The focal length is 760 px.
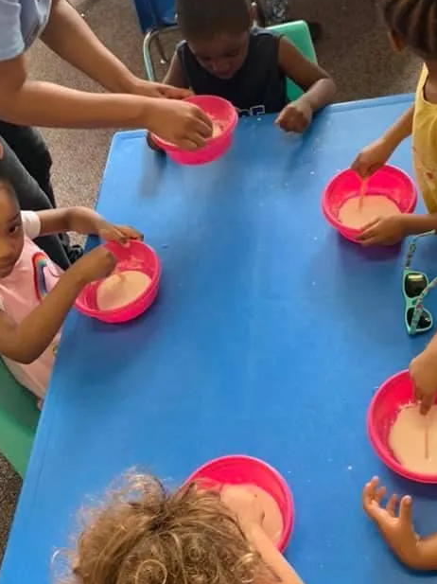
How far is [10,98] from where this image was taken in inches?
51.3

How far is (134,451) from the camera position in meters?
1.13

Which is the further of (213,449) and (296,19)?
(296,19)

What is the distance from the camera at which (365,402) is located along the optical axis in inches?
42.7

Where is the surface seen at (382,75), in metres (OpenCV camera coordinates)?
(0.56, -0.74, 2.51)

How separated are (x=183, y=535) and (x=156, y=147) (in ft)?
3.31

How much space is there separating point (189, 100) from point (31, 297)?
1.66ft

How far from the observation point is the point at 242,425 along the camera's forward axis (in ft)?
3.64

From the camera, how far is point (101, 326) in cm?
131

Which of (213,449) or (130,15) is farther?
(130,15)

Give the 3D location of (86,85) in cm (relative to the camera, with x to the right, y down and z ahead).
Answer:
(-50, -78, 285)

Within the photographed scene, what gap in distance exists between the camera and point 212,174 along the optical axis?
58.7 inches

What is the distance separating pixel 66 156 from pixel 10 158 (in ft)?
3.47

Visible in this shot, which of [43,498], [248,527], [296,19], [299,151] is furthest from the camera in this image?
[296,19]

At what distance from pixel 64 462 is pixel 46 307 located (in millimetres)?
276

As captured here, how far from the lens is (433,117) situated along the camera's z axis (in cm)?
116

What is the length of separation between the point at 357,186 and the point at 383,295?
259 millimetres

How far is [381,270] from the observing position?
1232mm

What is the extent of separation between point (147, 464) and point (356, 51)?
196 centimetres

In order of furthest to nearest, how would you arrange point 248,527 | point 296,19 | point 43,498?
point 296,19 > point 43,498 > point 248,527

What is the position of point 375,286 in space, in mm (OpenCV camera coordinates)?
(254, -9, 1213)

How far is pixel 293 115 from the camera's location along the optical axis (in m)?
1.46

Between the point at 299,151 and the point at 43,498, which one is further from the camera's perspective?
the point at 299,151
